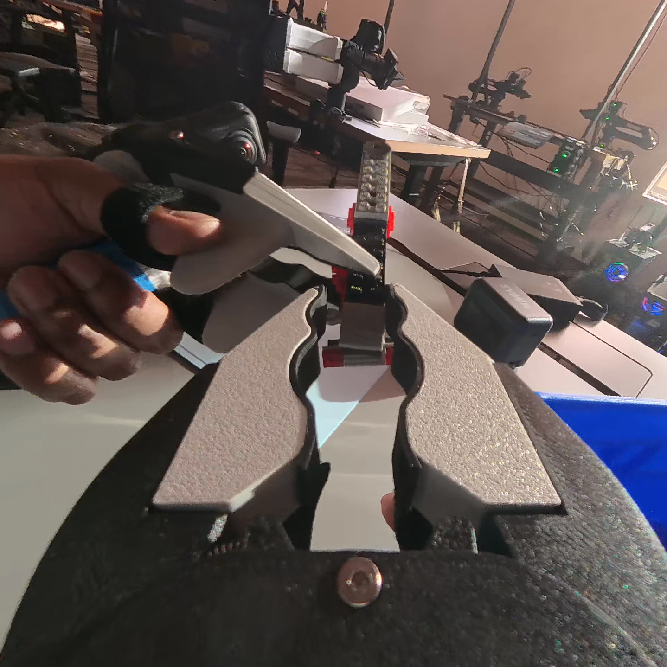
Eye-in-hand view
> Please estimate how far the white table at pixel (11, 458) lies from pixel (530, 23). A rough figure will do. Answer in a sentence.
The actual distance between the white table at pixel (11, 458) and pixel (530, 23) is close to 423 cm.
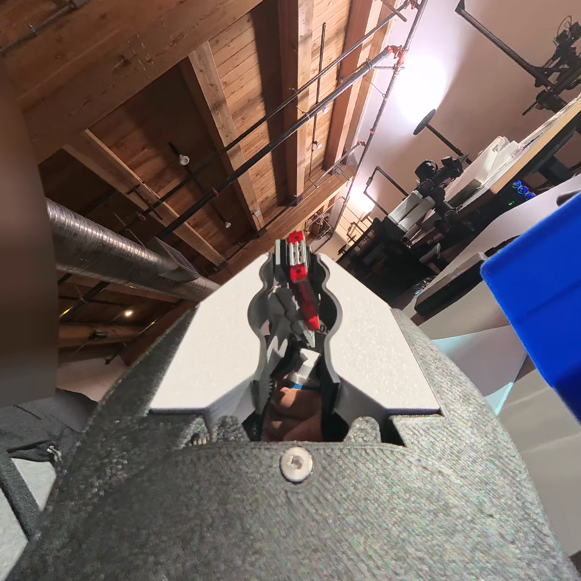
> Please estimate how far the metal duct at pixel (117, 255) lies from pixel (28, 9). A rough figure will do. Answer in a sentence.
The actual distance between the metal duct at pixel (117, 255) and pixel (28, 9) is close to 160 cm.
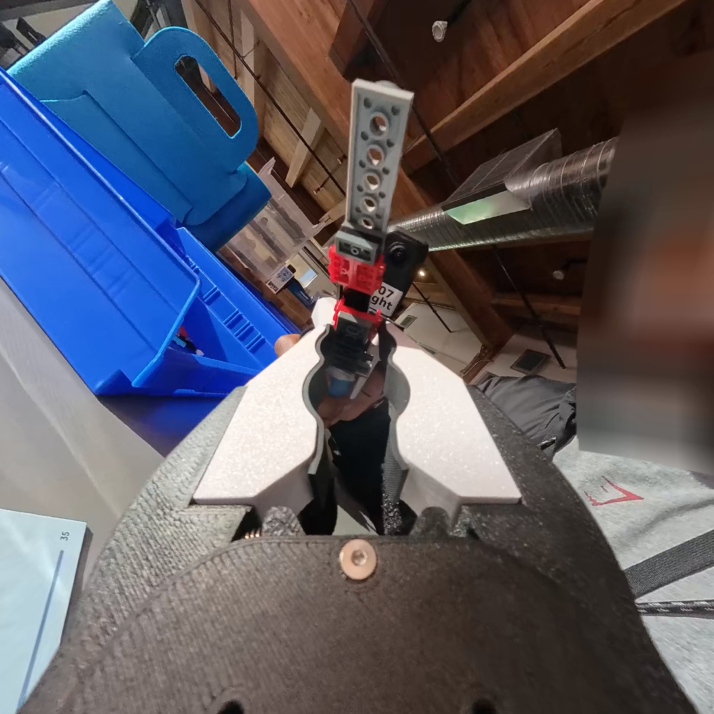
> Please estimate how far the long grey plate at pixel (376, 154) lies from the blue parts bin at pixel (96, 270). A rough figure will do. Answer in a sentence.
The actual distance between the long grey plate at pixel (376, 154) and the blue parts bin at pixel (96, 270) is close to 20 cm.
